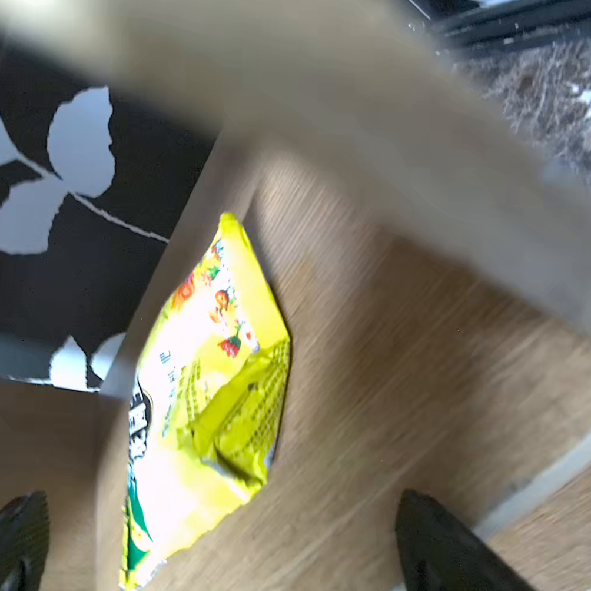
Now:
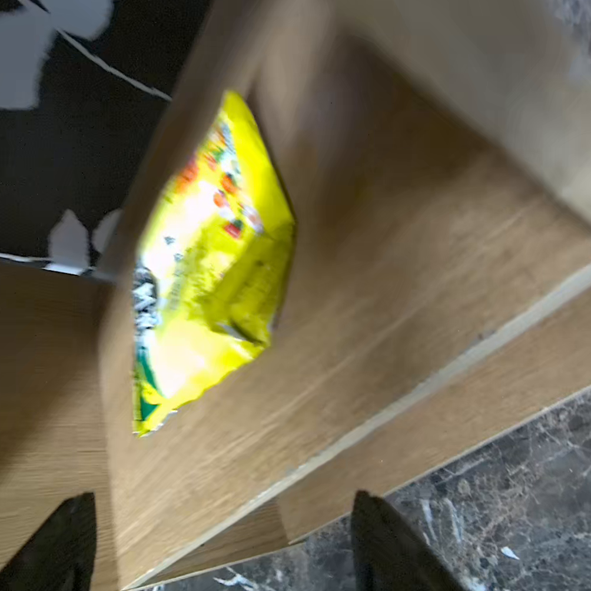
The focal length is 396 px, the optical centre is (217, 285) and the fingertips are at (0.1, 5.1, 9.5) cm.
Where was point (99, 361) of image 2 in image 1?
[96, 491]
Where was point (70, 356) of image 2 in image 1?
[68, 483]
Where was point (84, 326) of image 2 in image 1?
[86, 449]
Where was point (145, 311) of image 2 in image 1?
[137, 436]
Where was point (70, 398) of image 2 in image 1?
[62, 536]
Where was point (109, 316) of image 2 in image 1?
[111, 438]
